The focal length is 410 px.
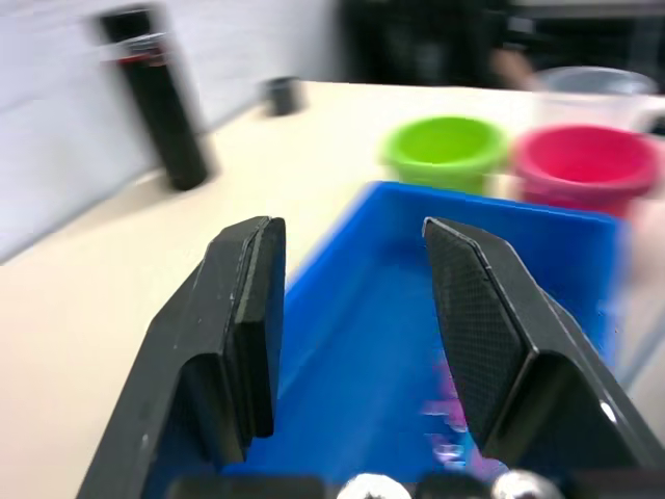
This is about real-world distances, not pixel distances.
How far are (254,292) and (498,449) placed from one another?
4.8 centimetres

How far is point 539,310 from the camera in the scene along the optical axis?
61 millimetres

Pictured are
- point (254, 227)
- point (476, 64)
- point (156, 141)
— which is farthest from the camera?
point (476, 64)

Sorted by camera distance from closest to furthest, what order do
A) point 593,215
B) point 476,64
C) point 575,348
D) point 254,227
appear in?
point 575,348
point 254,227
point 593,215
point 476,64

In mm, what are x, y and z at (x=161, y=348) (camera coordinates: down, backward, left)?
(14, -57, 23)

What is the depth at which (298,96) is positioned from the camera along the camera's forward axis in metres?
0.788

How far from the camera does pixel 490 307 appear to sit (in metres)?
0.064

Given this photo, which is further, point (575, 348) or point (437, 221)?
point (437, 221)

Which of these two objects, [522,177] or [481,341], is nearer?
[481,341]

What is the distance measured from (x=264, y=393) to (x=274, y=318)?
0.040 feet

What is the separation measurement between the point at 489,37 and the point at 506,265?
101.9 centimetres

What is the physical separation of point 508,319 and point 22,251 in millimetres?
692

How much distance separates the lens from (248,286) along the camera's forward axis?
0.064 m

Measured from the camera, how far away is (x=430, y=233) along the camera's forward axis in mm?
96

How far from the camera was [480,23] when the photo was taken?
0.883 metres

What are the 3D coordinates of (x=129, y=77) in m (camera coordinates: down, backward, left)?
(-0.208, -0.503, 0.248)

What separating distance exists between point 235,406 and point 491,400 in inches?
1.58

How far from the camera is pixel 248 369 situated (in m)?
0.062

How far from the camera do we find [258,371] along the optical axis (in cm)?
6.3

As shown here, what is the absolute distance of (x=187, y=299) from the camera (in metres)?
0.062

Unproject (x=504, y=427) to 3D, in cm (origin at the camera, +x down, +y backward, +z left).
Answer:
(2.9, -6.4, -2.8)

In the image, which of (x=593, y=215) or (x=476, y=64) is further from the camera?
(x=476, y=64)
